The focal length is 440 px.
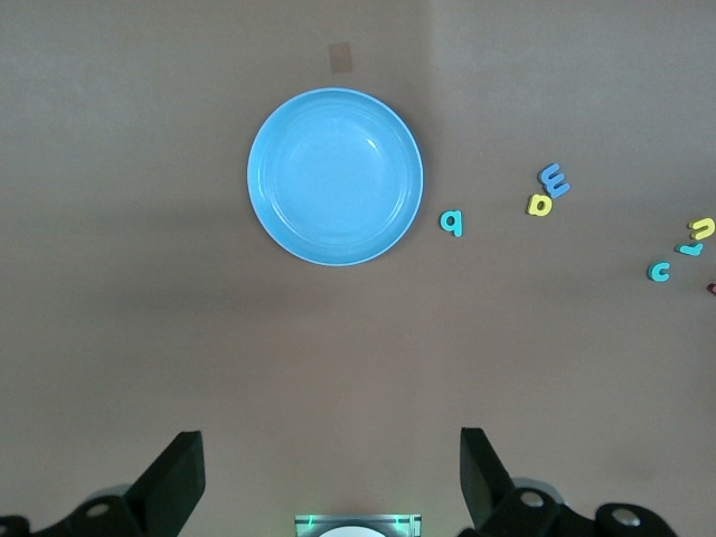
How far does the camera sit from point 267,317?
1.844 ft

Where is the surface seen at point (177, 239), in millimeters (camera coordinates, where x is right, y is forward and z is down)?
(-227, 532, -41)

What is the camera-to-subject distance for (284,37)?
1.520 feet

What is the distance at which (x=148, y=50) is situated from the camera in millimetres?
468

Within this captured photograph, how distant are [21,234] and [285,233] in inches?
12.99

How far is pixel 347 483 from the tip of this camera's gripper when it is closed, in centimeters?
54.1

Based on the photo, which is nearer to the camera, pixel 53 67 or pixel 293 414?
pixel 53 67

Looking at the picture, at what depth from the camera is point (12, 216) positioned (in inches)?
20.60

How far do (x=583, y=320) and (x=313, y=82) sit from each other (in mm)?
446

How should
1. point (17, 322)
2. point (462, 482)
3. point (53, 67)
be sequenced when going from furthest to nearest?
point (17, 322), point (53, 67), point (462, 482)

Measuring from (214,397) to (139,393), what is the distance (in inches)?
4.11

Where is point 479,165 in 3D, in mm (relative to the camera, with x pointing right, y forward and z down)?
(138, 505, -127)

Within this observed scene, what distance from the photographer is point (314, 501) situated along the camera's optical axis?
2.145ft

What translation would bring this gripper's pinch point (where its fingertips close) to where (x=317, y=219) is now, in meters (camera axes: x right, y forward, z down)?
(-0.043, 0.355, -0.126)

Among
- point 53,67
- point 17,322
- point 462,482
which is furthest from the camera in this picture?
point 17,322

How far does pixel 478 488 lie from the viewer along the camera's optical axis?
4.92 inches

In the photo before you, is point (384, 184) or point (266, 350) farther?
point (266, 350)

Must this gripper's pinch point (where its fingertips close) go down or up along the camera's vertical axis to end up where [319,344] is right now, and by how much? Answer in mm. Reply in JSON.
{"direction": "down", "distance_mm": 31}

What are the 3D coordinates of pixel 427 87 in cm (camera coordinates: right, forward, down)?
(7.4, 47.9, -20.6)

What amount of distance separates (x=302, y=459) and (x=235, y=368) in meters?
0.171

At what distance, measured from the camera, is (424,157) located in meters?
0.502

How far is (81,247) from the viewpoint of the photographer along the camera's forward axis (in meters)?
0.535

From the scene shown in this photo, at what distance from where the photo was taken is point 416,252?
1.762ft

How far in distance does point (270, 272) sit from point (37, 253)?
0.292m

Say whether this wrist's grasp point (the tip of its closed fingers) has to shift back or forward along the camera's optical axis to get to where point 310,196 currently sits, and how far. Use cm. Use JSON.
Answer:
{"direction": "forward", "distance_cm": 34.7}

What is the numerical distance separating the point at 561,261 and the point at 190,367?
0.503 meters

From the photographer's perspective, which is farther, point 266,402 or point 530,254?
point 266,402
